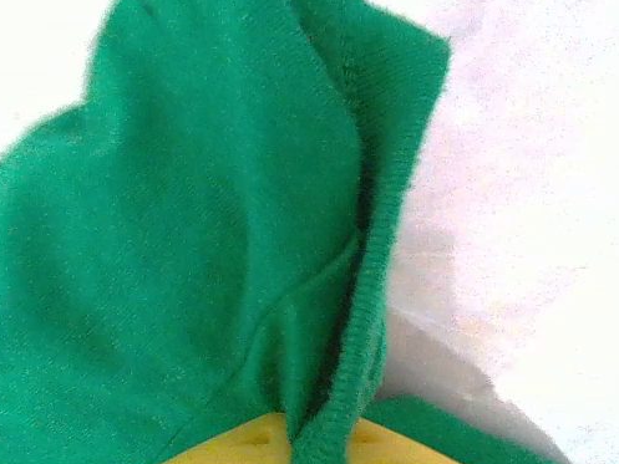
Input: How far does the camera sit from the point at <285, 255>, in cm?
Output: Depth: 9.8 cm.
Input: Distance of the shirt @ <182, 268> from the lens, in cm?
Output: About 10.7 cm.
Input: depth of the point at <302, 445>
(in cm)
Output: Close to 7.4 cm.
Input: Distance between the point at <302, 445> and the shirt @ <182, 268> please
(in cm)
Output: approx 4.9 cm
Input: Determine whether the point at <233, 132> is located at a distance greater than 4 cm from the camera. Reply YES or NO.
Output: YES
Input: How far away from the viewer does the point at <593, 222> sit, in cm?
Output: Close to 10.7 cm.
